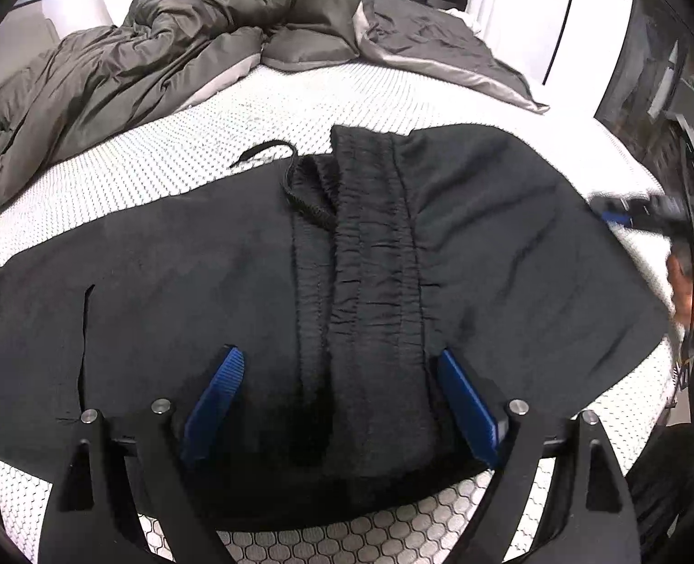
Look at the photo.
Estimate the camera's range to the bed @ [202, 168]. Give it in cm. about 26.2cm
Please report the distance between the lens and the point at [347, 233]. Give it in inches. about 6.2in
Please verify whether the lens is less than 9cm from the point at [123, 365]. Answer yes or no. no
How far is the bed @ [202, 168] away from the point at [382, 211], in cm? about 22.0cm
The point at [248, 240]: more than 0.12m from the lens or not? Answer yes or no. yes
